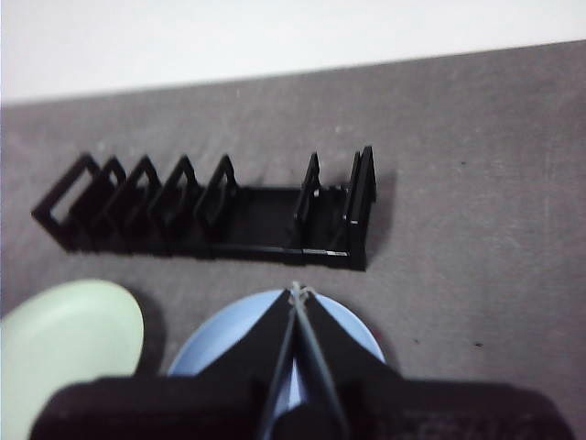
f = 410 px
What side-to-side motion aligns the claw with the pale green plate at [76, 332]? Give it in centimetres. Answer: The lateral shift required before the jaws line up with the pale green plate at [76, 332] is 25.0 cm to the left.
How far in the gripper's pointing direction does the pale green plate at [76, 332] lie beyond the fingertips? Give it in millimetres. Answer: Looking down the gripper's axis, the fingertips are behind the pale green plate at [76, 332] by 273 mm.
